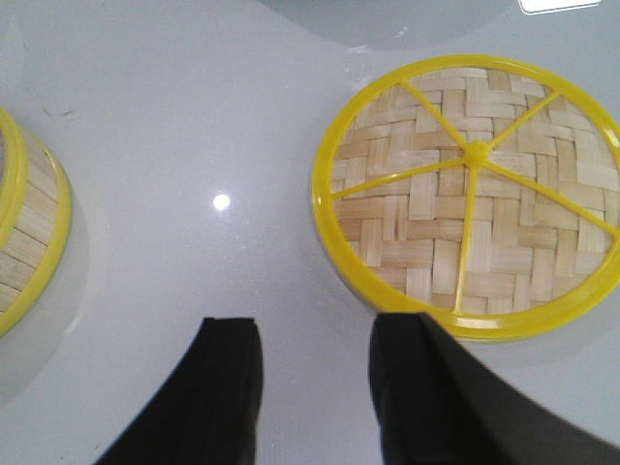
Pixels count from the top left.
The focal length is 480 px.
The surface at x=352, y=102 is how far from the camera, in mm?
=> 377
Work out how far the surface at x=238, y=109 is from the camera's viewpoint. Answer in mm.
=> 409
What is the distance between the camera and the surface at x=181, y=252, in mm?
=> 358
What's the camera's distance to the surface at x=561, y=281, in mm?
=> 293
